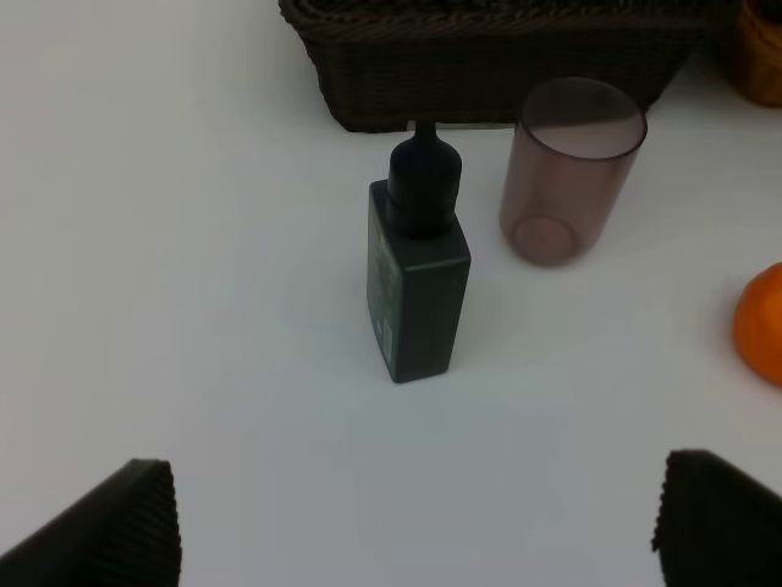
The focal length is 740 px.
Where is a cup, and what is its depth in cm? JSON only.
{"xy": [568, 171], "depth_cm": 39.0}
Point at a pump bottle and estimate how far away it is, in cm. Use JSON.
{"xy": [419, 275], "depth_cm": 33.5}
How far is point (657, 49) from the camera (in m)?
0.483
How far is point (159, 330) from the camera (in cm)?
42.5
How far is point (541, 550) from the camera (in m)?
0.360
